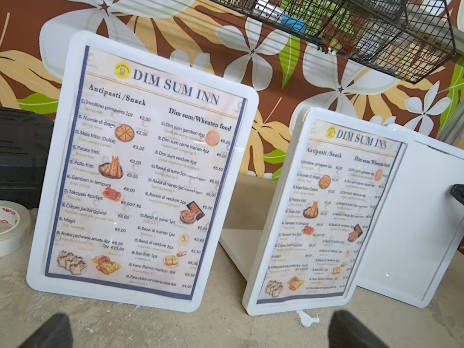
What's the z-distance of the menu near (x=347, y=162) from the camera in millimeters? Answer: Close to 305 millimetres.
Calculate the gripper-frame translation, excluding approach, that aligns the gripper with the framed menus near (x=155, y=122). (Unit: millimeters) Answer: The offset is 43 millimetres left and 6 millimetres up.
How far does the TCP still need to travel forward to reach the level of the framed menus near (x=155, y=122) in millimeters? Answer: 182 millimetres from the fingertips.
